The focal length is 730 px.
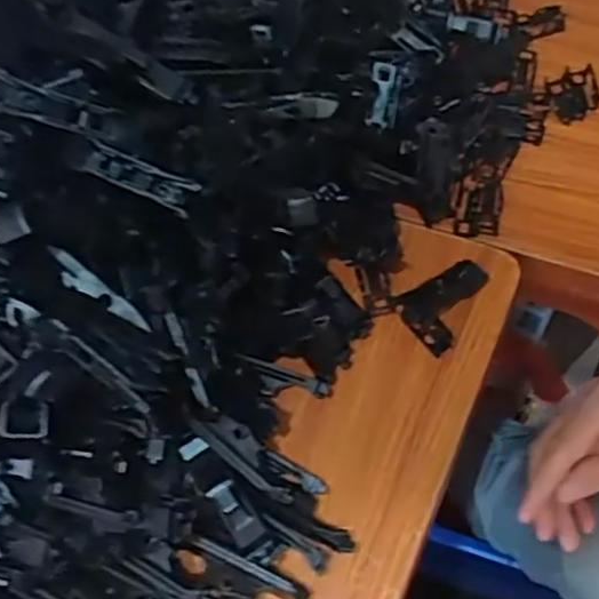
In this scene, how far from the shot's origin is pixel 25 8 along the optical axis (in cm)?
43.9

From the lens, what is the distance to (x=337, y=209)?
0.46m

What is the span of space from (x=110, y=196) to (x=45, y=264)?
49mm

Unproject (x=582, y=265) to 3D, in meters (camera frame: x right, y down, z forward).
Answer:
(0.180, -0.022, 0.445)

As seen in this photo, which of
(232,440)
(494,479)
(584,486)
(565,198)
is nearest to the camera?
(584,486)

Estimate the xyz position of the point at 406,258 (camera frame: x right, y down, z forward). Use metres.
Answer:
(0.070, -0.026, 0.469)

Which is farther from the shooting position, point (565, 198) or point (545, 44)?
point (545, 44)

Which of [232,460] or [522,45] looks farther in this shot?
[522,45]

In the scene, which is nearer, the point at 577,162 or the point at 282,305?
the point at 282,305

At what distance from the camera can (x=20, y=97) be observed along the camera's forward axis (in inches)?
15.38

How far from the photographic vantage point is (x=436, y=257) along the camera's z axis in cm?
46.5

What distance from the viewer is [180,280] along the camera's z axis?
0.40 meters

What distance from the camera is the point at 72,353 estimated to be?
0.35 meters

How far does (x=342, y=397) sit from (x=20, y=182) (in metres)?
0.21

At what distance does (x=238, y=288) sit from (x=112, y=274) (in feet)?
0.22

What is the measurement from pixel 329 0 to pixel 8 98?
0.25 meters

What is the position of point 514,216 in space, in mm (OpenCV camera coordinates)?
(143, -55, 472)

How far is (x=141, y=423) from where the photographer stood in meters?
0.36

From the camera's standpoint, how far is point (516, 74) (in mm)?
525

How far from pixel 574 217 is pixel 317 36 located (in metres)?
0.21

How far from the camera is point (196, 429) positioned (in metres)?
0.40

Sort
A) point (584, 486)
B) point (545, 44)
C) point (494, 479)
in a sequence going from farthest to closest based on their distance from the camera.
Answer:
point (494, 479) > point (545, 44) > point (584, 486)

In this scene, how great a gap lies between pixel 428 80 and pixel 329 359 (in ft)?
0.75
